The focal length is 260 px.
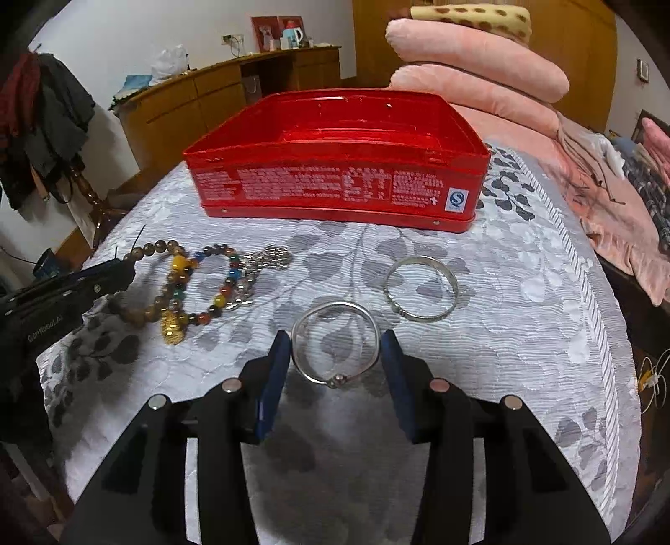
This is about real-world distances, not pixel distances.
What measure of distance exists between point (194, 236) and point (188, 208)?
5.9 cm

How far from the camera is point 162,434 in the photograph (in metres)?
0.047

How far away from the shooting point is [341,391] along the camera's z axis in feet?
0.394

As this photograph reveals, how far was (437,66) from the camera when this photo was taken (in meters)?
0.597

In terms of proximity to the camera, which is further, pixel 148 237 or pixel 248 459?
pixel 148 237

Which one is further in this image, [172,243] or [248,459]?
[172,243]

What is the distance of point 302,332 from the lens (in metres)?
0.143

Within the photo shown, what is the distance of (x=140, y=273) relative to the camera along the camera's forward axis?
180 millimetres

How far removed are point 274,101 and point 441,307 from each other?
0.356 meters

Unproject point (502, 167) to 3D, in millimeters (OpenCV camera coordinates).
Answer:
(217, -141, 263)

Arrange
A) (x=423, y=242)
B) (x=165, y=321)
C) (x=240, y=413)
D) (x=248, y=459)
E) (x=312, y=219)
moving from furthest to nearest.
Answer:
(x=312, y=219)
(x=423, y=242)
(x=165, y=321)
(x=248, y=459)
(x=240, y=413)

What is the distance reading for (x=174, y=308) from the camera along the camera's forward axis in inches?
5.88

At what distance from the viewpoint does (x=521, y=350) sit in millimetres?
121

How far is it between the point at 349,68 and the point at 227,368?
161.14 inches

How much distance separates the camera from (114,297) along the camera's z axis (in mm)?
165

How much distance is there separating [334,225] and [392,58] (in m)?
3.876

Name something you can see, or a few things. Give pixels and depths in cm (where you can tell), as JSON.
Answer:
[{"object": "open red box", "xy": [335, 176], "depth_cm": 17.0}, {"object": "grey leafy bedspread", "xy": [523, 294], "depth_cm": 14.5}, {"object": "thin silver bangle", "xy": [335, 348]}]

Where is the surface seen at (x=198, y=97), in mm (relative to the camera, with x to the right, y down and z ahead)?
(-838, -1076, 1121)
